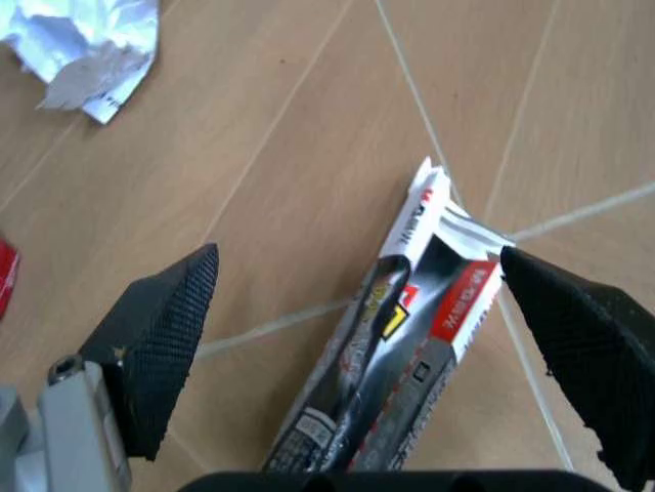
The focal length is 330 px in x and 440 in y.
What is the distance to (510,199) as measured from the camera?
8.65 inches

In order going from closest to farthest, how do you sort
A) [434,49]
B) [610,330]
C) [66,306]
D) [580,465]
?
1. [610,330]
2. [580,465]
3. [66,306]
4. [434,49]

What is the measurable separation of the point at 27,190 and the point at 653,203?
1.415 feet

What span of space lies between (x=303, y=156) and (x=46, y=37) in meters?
0.176

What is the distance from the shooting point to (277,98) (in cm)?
25.2

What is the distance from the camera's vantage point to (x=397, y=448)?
0.151 meters

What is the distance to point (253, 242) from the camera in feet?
0.690

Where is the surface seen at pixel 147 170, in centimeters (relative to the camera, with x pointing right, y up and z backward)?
(-12.6, 4.1, -23.4)

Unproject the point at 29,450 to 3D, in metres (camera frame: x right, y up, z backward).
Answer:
(-0.057, -0.029, -0.063)

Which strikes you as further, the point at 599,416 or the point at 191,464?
the point at 191,464

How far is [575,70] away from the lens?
10.29 inches

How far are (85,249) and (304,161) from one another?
0.497 feet

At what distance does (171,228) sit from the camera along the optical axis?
0.217 meters

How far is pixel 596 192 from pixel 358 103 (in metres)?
0.169

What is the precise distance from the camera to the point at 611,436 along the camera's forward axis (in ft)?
0.253

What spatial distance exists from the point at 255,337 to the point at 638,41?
351 millimetres

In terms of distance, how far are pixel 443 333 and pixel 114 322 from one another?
147 millimetres

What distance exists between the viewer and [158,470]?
0.171 m

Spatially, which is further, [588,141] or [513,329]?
[588,141]

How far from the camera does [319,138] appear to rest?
9.35 inches

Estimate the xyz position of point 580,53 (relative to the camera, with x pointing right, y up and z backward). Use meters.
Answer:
(0.209, 0.119, -0.268)

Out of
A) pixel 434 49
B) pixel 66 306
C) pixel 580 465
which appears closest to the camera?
pixel 580 465
